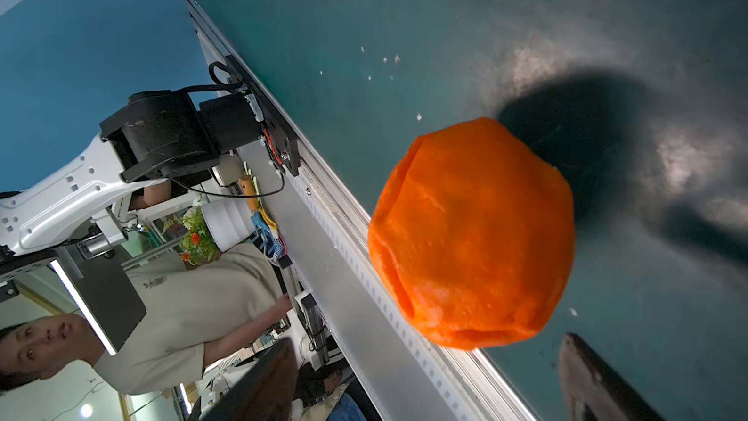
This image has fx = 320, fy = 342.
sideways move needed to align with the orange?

13 mm right.

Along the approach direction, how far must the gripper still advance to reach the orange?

10 mm.

